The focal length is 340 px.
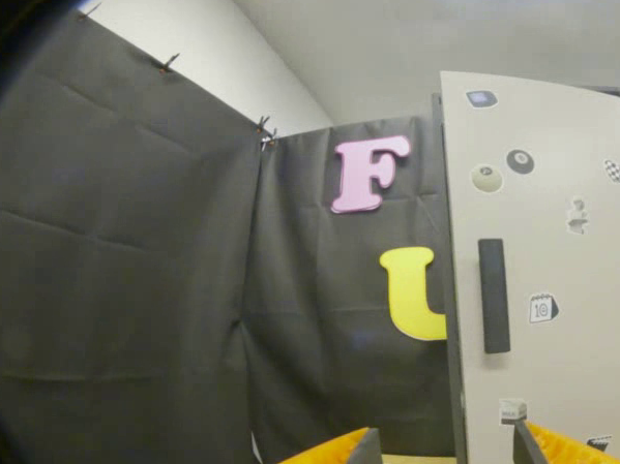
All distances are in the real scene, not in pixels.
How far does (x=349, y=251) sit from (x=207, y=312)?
0.550 metres

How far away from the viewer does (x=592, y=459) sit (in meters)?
0.056

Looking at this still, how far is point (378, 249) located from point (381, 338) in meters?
0.332

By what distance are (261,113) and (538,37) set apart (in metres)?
1.924

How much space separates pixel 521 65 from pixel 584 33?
0.594m

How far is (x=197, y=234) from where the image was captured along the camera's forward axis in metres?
1.110

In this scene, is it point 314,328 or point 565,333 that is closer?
point 565,333

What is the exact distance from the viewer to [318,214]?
48.46 inches

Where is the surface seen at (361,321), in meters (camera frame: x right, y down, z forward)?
(0.155, 0.324, 1.000)

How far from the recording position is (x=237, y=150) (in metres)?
1.346

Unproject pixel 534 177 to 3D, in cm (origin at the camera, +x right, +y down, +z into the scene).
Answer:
(30.8, -9.9, 37.8)

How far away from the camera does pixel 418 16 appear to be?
5.457 ft

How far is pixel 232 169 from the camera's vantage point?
1307 millimetres

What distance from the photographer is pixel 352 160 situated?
1264 mm

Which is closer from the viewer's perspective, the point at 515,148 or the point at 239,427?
the point at 515,148

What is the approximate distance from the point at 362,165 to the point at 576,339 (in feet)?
3.455

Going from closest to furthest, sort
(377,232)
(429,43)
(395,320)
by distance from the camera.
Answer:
(395,320) < (377,232) < (429,43)

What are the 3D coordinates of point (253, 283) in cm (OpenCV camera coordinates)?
(-22.2, 20.8, 121.3)

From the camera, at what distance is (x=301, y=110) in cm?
253.5

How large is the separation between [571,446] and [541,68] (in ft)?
8.763

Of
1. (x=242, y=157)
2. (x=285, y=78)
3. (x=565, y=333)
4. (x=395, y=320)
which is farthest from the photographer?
(x=285, y=78)

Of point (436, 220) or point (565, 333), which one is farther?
point (436, 220)

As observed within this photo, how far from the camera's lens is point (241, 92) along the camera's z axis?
1.843m
